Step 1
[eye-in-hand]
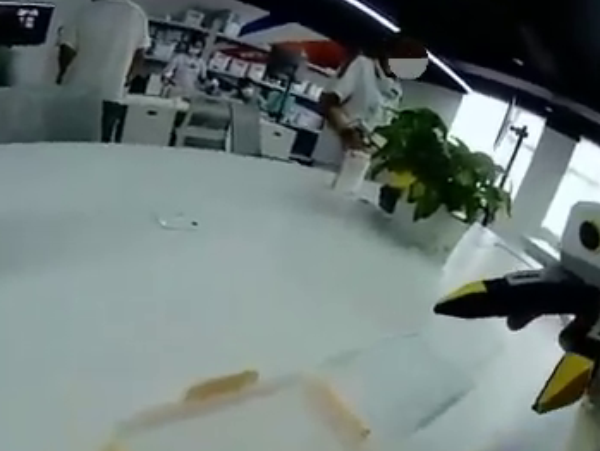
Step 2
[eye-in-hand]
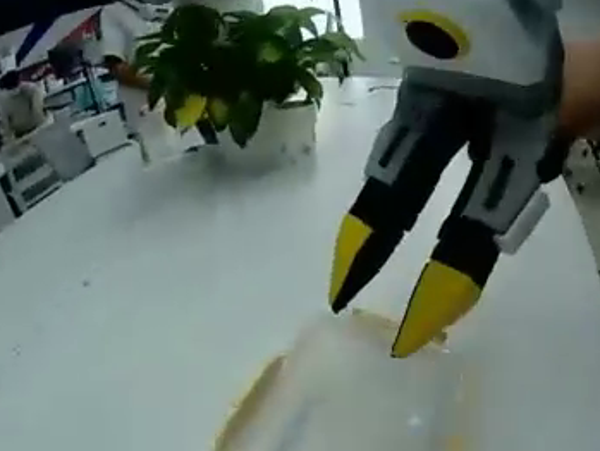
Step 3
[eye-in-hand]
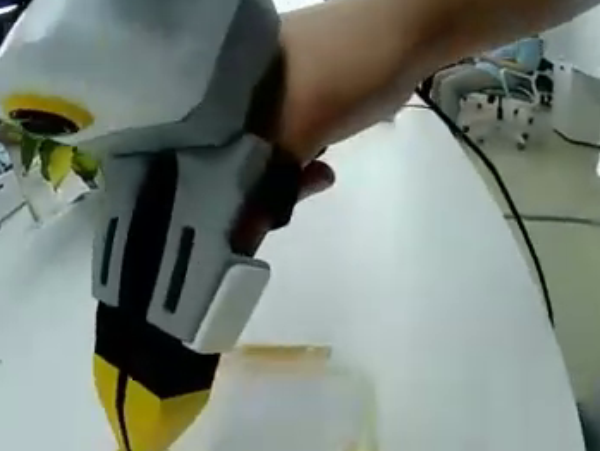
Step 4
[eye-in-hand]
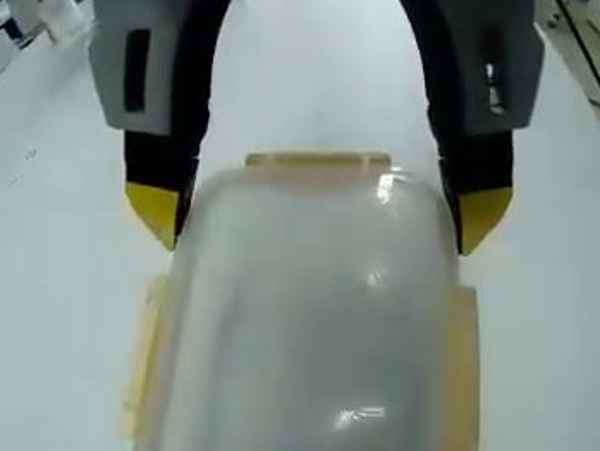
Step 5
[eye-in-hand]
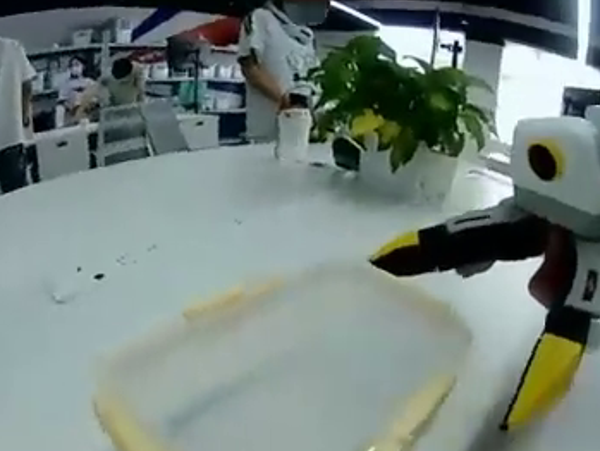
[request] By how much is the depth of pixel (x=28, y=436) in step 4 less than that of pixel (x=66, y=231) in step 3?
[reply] 44.5 cm.
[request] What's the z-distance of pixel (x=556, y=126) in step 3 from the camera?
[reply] 298.7 cm.
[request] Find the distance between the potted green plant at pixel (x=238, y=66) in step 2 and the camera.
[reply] 53.9 cm.
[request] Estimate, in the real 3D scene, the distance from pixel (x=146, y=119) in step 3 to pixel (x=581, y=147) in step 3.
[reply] 391.9 cm.
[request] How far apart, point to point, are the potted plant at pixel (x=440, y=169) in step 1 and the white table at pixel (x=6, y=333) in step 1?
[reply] 84.8 cm.
